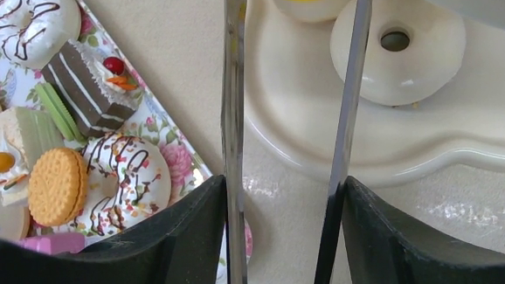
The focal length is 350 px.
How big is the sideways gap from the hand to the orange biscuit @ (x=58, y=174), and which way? 13.5 cm to the left, more or less.
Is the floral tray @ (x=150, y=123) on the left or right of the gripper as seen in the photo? Left, no doubt.
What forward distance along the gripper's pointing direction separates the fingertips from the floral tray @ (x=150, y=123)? About 8.4 cm along the axis.
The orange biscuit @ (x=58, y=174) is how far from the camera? Somewhere near 20.4 cm.
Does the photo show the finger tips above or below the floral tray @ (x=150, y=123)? In the photo, the finger tips are below the floral tray @ (x=150, y=123).
